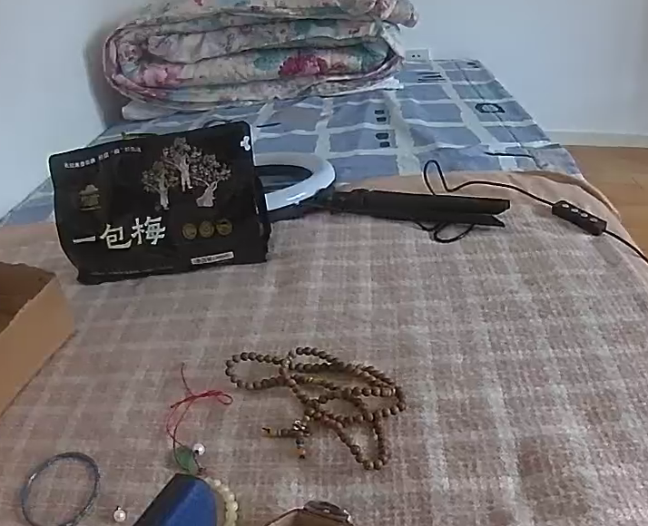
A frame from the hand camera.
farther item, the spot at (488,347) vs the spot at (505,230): The spot at (505,230)
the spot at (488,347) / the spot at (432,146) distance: 54.9cm
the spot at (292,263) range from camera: 58.5cm
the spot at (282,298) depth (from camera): 53.0cm
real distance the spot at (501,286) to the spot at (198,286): 30.3cm
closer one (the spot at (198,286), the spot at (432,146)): The spot at (198,286)
